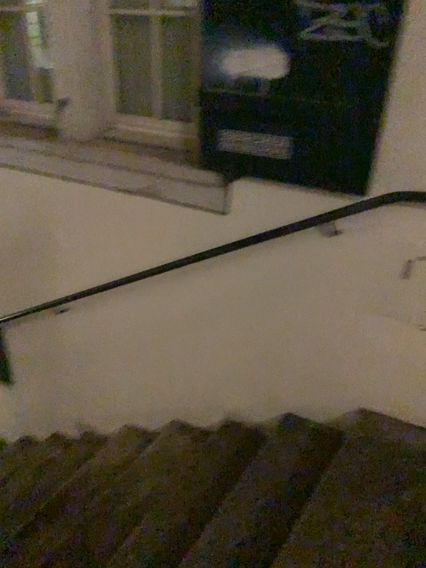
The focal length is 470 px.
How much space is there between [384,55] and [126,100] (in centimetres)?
117

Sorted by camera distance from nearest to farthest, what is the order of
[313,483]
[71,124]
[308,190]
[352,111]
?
1. [352,111]
2. [308,190]
3. [313,483]
4. [71,124]

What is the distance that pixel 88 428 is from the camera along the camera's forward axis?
2.77m

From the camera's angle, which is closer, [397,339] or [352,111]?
[352,111]

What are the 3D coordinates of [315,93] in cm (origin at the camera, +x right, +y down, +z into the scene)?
(31, -56, 144)

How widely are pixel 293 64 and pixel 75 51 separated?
39.7 inches

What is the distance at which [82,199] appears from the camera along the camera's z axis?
212 cm

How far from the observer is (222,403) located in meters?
2.23

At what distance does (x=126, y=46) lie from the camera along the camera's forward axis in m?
2.01

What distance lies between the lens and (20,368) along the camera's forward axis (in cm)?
288

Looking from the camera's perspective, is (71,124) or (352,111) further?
(71,124)

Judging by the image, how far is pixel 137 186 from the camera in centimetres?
194

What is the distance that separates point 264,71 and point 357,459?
4.43 ft

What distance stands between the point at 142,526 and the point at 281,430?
26.5 inches

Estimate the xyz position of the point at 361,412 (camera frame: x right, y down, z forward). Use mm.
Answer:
(590, 532, 1858)

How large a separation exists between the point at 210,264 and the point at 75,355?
1.10 m

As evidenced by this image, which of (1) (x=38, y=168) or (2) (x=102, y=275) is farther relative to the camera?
(2) (x=102, y=275)

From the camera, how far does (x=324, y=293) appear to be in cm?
175

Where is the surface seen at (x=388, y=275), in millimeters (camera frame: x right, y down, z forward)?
(602, -9, 1608)

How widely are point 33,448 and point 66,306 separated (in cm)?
112

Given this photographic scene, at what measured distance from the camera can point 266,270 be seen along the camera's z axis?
183cm

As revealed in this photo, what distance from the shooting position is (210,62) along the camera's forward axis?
60.9 inches

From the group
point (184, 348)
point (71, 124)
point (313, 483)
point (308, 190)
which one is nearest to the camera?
point (308, 190)
